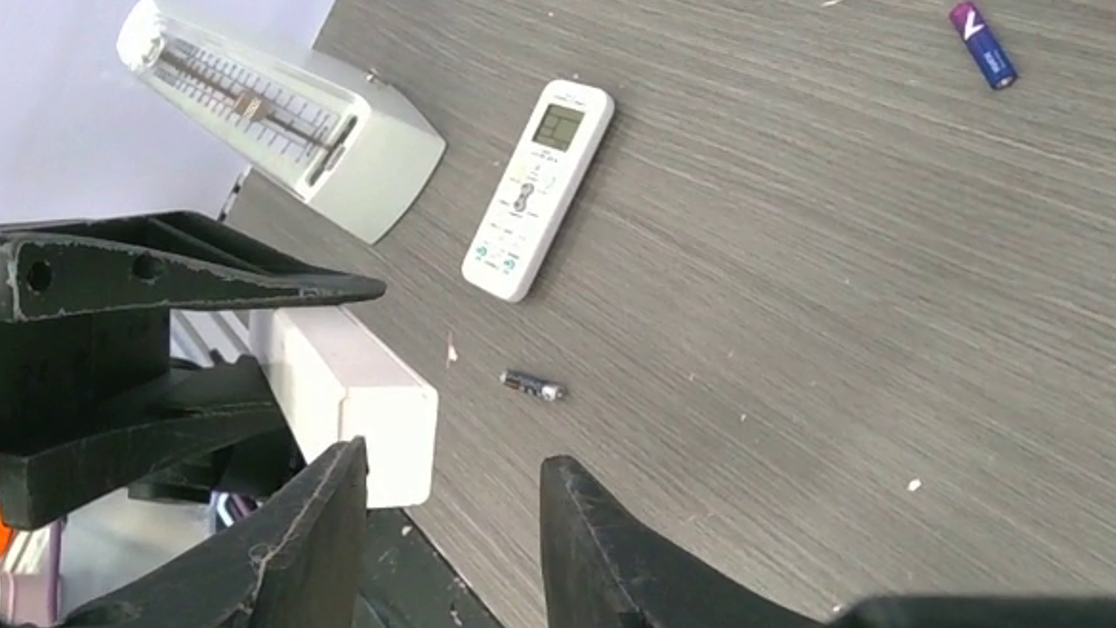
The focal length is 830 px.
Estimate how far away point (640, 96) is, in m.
0.473
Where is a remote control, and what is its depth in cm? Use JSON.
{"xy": [571, 119], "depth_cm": 47.6}
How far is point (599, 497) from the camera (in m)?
0.115
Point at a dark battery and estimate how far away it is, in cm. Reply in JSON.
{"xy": [970, 23], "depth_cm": 35.5}
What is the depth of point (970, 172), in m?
0.353
